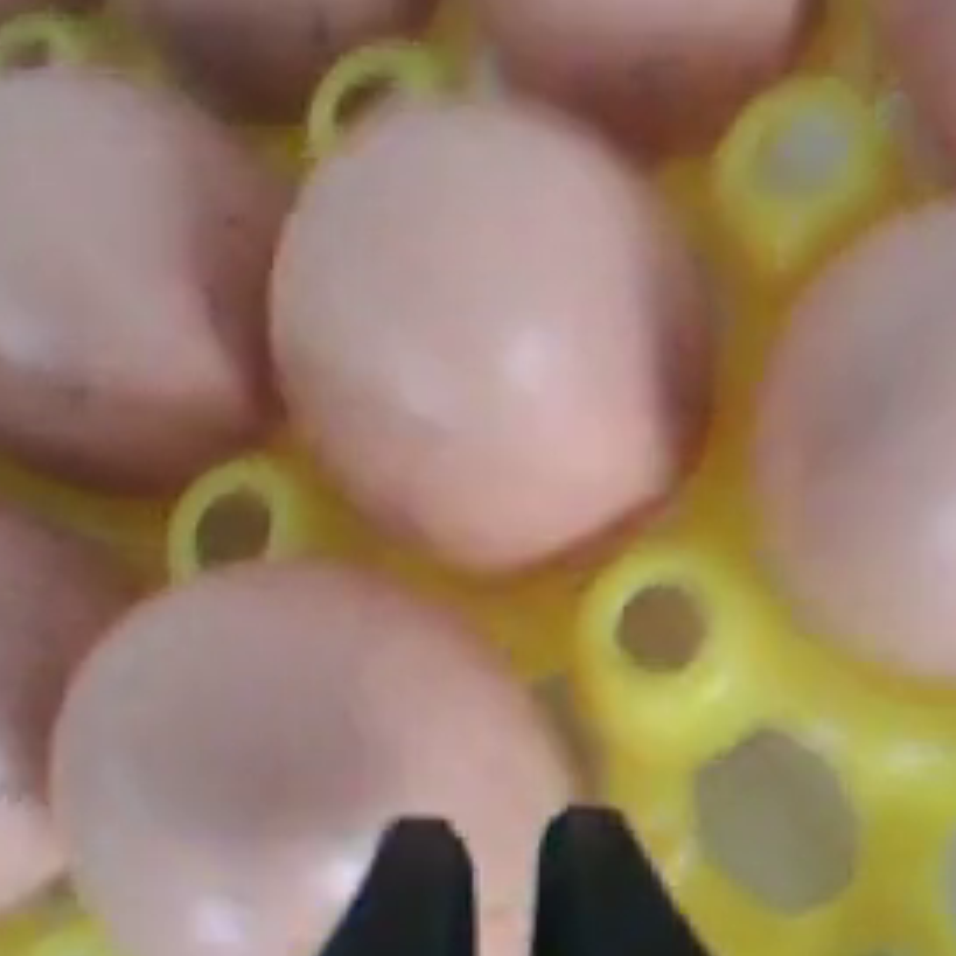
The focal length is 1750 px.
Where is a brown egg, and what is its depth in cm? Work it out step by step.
Pixel: (492, 337)
Edges: (323, 167), (657, 501)
Size in the image = sqrt((657 - 323)**2 + (501 - 167)**2) = 472 px
True size ~ 4.4 cm
Distance = focal length * true size / size in the image = 1750 * 4.4 / 472 = 16.3 cm
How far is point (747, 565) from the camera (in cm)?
16.5
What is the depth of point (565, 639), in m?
0.172
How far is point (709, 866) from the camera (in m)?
0.171
